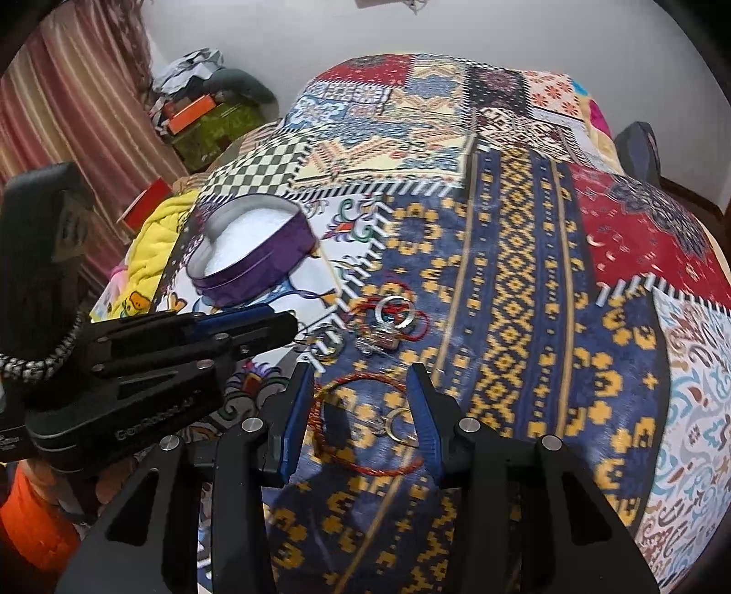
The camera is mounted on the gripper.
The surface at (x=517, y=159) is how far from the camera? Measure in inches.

7.2 in

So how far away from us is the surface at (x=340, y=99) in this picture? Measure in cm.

52.5 cm

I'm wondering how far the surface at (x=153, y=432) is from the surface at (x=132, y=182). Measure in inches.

78.2 in

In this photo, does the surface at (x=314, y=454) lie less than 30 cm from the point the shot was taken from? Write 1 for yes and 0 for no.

1

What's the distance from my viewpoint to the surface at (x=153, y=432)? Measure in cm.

6.7 cm

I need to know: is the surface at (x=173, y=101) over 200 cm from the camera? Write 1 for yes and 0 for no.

0

